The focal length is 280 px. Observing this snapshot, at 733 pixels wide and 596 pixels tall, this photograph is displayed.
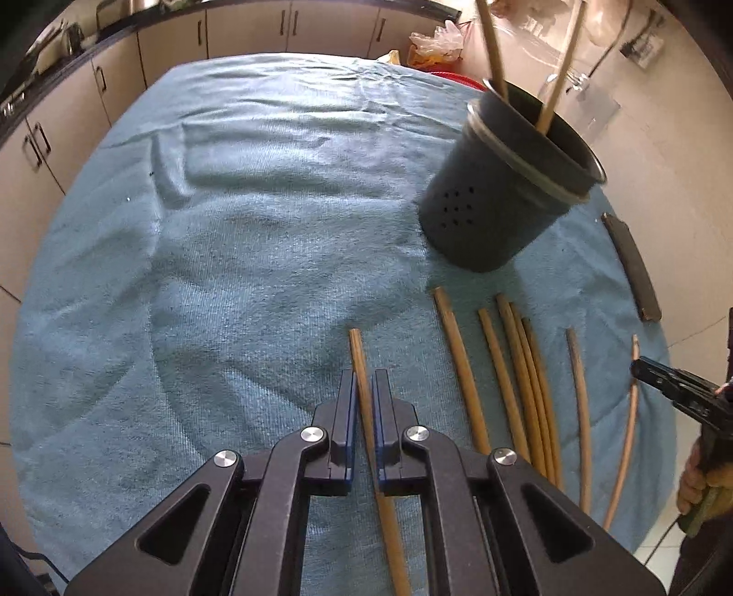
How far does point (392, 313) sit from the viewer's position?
0.493 feet

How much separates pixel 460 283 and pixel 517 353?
2.24 inches

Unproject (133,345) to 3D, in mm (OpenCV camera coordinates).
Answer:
(-121, 21, 109)

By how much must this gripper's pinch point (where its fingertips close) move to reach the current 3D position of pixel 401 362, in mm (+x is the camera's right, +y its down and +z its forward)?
(19, -6, 10)

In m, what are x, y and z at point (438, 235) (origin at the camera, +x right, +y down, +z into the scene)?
(0.045, -0.043, 0.166)

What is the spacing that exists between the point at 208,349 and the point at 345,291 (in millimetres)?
77

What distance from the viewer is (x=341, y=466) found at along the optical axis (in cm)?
6.7

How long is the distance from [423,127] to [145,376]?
0.303 metres

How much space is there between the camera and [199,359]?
117mm

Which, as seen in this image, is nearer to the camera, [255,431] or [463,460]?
[463,460]

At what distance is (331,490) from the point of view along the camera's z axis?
0.064m

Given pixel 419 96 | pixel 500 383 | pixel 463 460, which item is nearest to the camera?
pixel 463 460

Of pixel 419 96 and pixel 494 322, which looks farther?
pixel 419 96

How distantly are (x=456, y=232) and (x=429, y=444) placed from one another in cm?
12.2

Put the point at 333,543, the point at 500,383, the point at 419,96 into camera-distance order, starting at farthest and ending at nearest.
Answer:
the point at 419,96, the point at 500,383, the point at 333,543

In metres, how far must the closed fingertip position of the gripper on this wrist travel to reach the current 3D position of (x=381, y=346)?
0.020

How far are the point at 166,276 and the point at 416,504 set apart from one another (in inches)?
7.01

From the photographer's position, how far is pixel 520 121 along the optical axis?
0.086 m

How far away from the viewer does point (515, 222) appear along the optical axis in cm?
12.8

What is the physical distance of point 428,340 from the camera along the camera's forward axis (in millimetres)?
149

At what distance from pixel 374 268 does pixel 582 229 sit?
268 mm

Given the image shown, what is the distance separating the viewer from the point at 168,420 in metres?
0.102

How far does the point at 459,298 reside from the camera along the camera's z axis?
16.4 cm

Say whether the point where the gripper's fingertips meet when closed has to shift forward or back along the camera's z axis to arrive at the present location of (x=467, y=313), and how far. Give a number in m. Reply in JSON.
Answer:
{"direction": "forward", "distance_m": 0.031}

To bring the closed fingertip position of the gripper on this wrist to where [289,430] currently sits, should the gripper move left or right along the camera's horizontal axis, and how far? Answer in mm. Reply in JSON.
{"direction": "left", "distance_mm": 34}

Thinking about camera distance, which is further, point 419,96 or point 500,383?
point 419,96

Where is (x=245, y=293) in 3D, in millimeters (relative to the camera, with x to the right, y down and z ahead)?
(-61, -6, 136)
